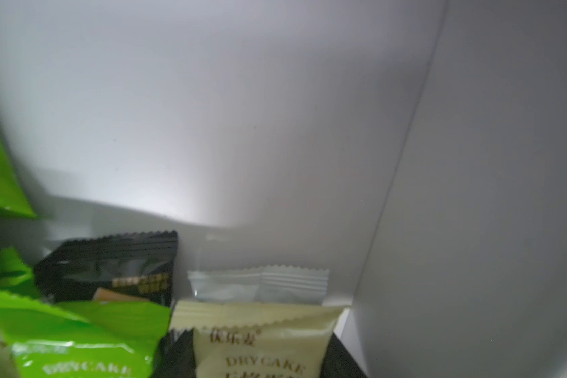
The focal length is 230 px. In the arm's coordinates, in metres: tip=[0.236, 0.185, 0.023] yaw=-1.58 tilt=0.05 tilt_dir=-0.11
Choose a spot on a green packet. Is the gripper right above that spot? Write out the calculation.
Green packet: pixel (80, 344)
Where the gripper would land: (260, 306)
Error right in the image ≈ -0.055 m
Error up in the image ≈ 0.017 m (measured parallel to the ground, though from here the point appears below the landing spot)
Image right, in the arm's axes = (cos(yaw), sin(yaw)) = (cos(-1.58), sin(-1.58)) = (-0.009, -1.000)
Image up, in the arm's axes = (-sin(yaw), cos(yaw)) = (1.000, -0.009)
Move = error right × image right + error up × image up = -0.055 × (-0.009, -1.000) + 0.017 × (1.000, -0.009) = (0.017, 0.055) m
Target = tip + move = (0.236, 0.185) + (0.017, 0.055) = (0.253, 0.240) m
Length of the move = √(0.017² + 0.055²) = 0.058 m
Lined up (within 0.02 m)? 0.058 ≥ 0.02, so no
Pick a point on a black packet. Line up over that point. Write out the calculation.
Black packet: pixel (125, 264)
Where the gripper would land: (260, 306)
Error right in the image ≈ -0.050 m
Error up in the image ≈ 0.029 m
Image right, in the arm's axes = (cos(yaw), sin(yaw)) = (cos(-1.58), sin(-1.58)) = (-0.009, -1.000)
Image up, in the arm's axes = (-sin(yaw), cos(yaw)) = (1.000, -0.009)
Move = error right × image right + error up × image up = -0.050 × (-0.009, -1.000) + 0.029 × (1.000, -0.009) = (0.029, 0.050) m
Target = tip + move = (0.236, 0.185) + (0.029, 0.050) = (0.265, 0.235) m
Length of the move = √(0.029² + 0.050²) = 0.058 m
Already lined up (within 0.02 m)? 0.058 ≥ 0.02, so no
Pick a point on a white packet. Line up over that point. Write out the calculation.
White packet: pixel (289, 285)
Where the gripper would land: (260, 306)
Error right in the image ≈ 0.012 m
Error up in the image ≈ 0.013 m
Image right, in the arm's axes = (cos(yaw), sin(yaw)) = (cos(-1.58), sin(-1.58)) = (-0.009, -1.000)
Image up, in the arm's axes = (-sin(yaw), cos(yaw)) = (1.000, -0.009)
Move = error right × image right + error up × image up = 0.012 × (-0.009, -1.000) + 0.013 × (1.000, -0.009) = (0.013, -0.012) m
Target = tip + move = (0.236, 0.185) + (0.013, -0.012) = (0.249, 0.173) m
Length of the move = √(0.013² + (-0.012)²) = 0.018 m
Already lined up (within 0.02 m)? 0.018 < 0.02, so yes
